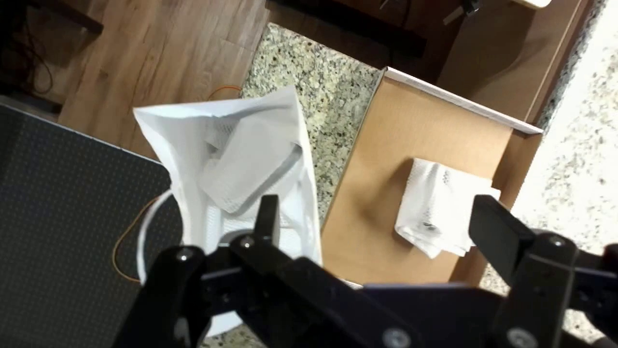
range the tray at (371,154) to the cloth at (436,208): 15.0cm
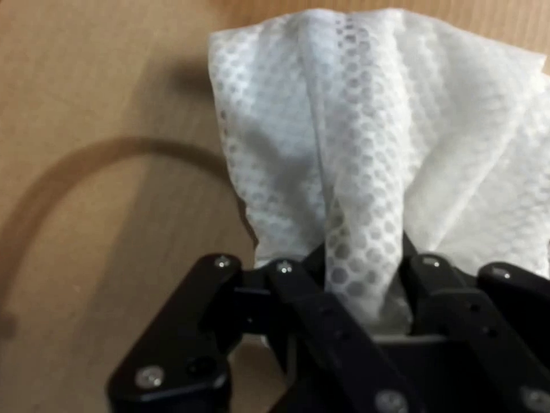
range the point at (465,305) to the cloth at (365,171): 5.2cm
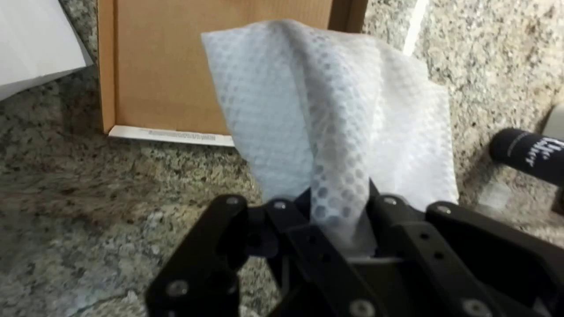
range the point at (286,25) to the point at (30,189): 40.9cm
